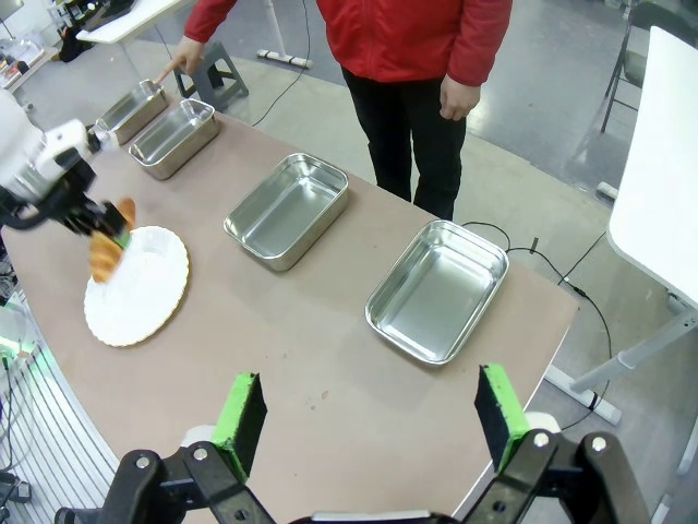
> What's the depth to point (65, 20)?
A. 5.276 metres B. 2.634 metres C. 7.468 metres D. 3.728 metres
B. 2.634 metres
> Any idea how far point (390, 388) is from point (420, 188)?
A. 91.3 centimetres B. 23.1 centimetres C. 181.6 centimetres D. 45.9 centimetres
A. 91.3 centimetres
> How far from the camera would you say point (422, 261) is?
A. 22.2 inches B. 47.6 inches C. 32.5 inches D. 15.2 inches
A. 22.2 inches
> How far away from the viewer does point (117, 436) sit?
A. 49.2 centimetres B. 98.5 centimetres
A. 49.2 centimetres
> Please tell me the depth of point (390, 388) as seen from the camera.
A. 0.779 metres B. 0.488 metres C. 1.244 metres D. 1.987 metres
B. 0.488 metres
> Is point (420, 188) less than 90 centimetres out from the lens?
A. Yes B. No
B. No
